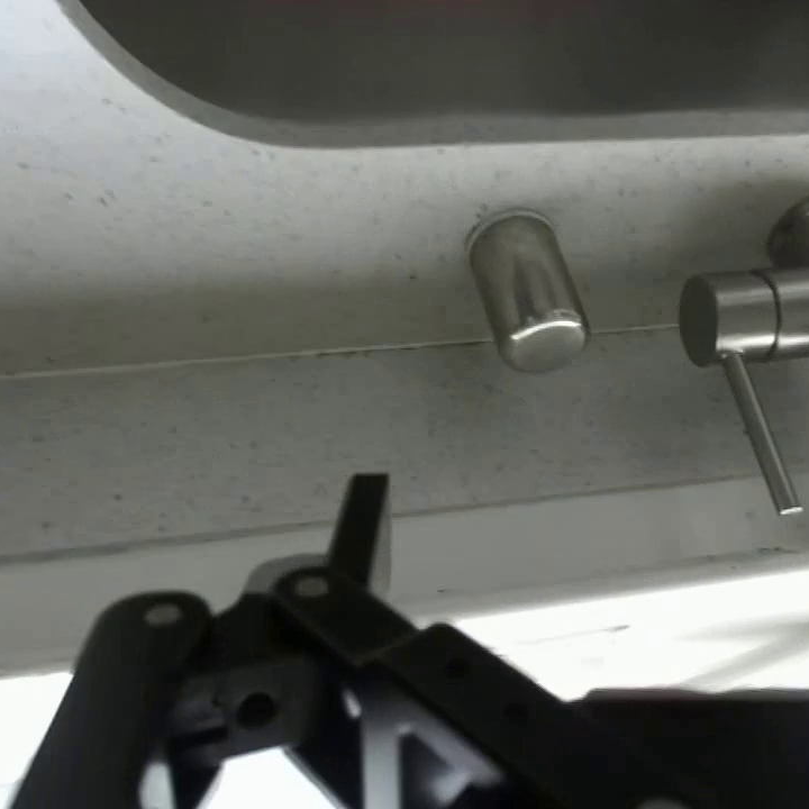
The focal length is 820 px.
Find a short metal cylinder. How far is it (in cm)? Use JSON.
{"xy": [528, 296], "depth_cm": 36.3}
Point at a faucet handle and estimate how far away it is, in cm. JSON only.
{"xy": [760, 433], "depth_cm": 35.6}
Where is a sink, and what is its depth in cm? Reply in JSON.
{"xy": [424, 78], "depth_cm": 37.8}
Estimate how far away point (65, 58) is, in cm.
29.3
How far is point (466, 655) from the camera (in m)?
0.092
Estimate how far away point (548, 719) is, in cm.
8.1
